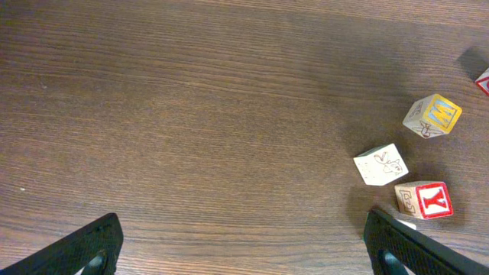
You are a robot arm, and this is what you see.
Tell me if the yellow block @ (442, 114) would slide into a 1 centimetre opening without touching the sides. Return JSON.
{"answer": false}
